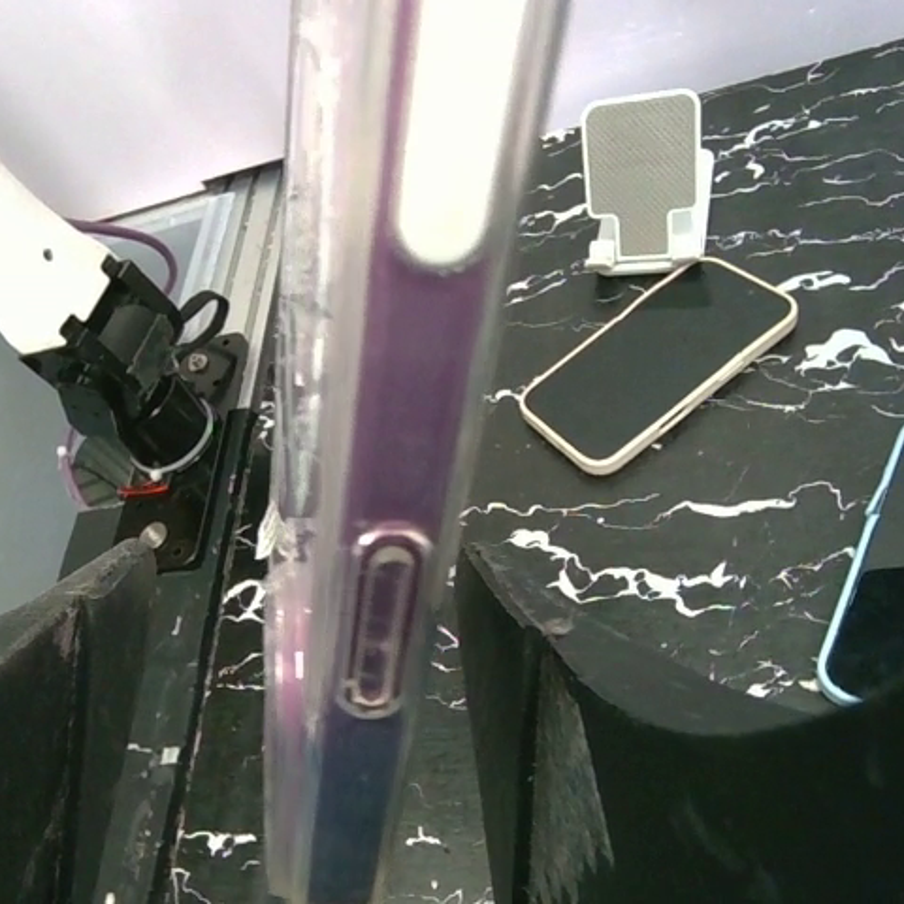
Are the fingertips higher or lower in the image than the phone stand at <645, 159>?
lower
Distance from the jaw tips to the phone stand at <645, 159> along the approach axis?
13.9 in
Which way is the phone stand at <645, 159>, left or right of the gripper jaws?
right
